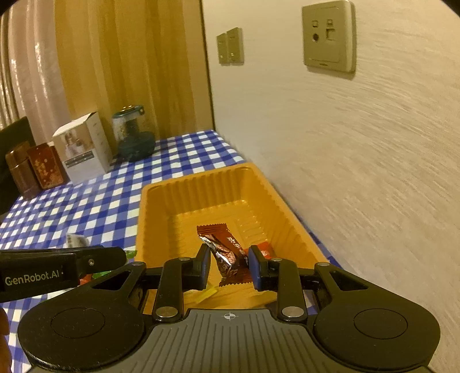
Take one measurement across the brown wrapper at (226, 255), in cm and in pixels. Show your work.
Actual size ≈ 4.5 cm
Edge pixels: (213, 224), (238, 283)
Size in the image = sqrt((238 - 213)^2 + (283 - 224)^2) = 64 px
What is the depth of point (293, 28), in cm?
21.9
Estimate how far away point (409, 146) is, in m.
0.137
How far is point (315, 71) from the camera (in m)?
0.222
